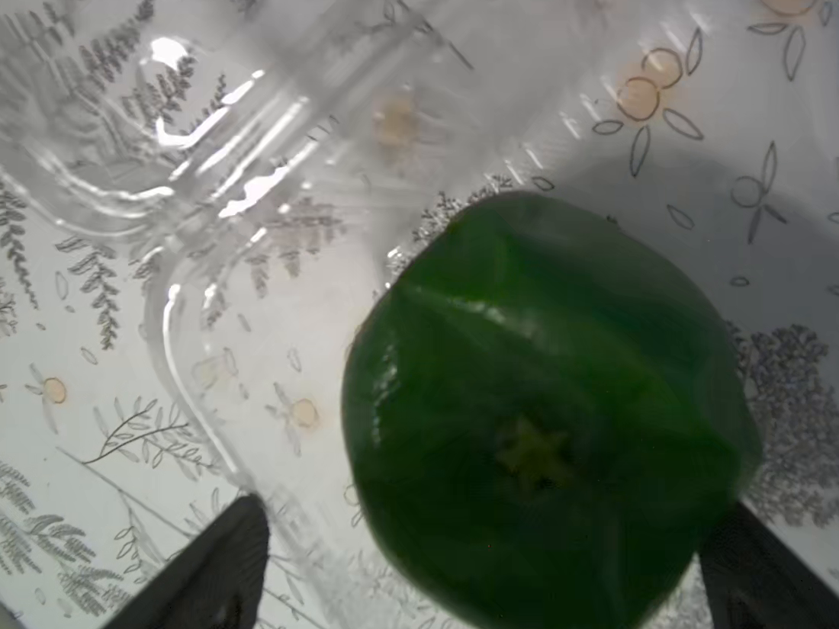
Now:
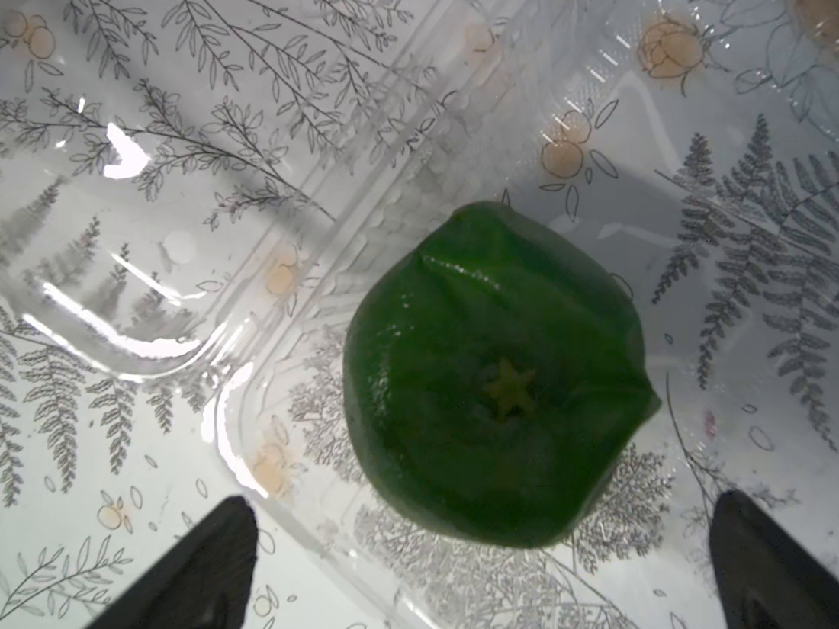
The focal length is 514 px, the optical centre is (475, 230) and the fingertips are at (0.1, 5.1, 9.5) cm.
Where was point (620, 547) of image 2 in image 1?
[791, 511]
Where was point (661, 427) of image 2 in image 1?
out of view
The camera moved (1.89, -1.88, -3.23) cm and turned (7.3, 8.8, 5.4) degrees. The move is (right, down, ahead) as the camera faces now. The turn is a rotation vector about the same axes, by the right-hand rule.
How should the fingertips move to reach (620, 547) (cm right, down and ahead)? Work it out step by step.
Same point in image 1: (791, 511)
Lens distortion: small
With the camera's turn undone = (791, 511) rotated by (-7.3, -8.8, -5.4) degrees = (736, 546)
Disparity in x = 736 - 620 = 116 px
Pixels from centre = 736 - 475 = 261 px
Depth = (focal length × move right - pixels from centre × move ahead) / disparity = (514 × 1.89 - 261 × (-3.23)) / 116 = (971.46 - (-843.03)) / 116 = 1814.49 / 116 = 15.6 cm
Right of the camera ≈ 4.4 cm
Down from the camera ≈ 9.0 cm
From the fingertips = (right, down, depth) - fingertips = (4.4, 9.0, 15.6) - (0.1, 5.1, 9.5) = (4.3, 3.9, 6.1) cm
If I closed now, would that point be between the fingertips? no
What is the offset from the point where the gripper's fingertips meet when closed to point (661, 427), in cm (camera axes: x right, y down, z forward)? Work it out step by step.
Same point in image 1: out of view, so can't triangulate
Depth by eye ≈ 15.6 cm
Right of the camera ≈ 5.6 cm
Down from the camera ≈ 5.6 cm
From the fingertips = (right, down, depth) - fingertips = (5.6, 5.6, 15.6) - (0.1, 5.1, 9.5) = (5.5, 0.5, 6.1) cm
If I closed now, would that point be between the fingertips? no
